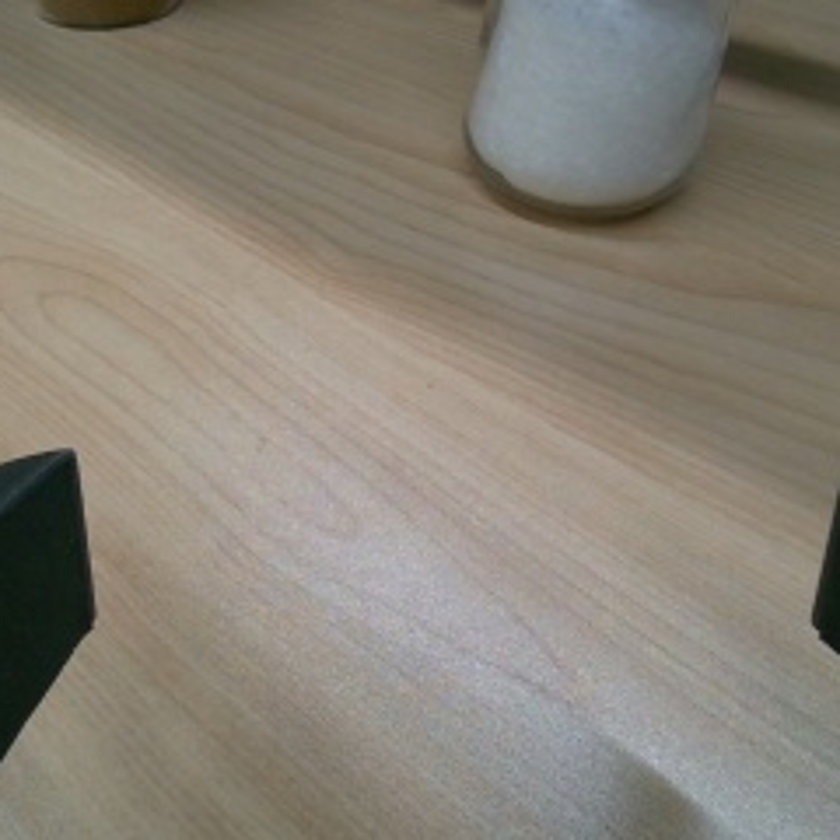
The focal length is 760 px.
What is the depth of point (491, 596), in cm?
11.3
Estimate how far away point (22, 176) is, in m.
0.187
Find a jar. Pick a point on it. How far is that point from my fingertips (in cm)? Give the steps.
Where the fingertips would meet: pixel (444, 478), depth ≈ 11.2 cm
Jar: pixel (589, 113), depth ≈ 16.0 cm
Forward = object depth − fingertip depth = 16.0 − 11.2 = 4.8 cm
Right of the fingertips ≈ 3.5 cm
Down from the fingertips ≈ -7.3 cm
Total distance = √(forward² + right² + down²) = √(4.8² + 3.5² + (-7.3)²) = 9.4 cm
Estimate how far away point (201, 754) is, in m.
0.095
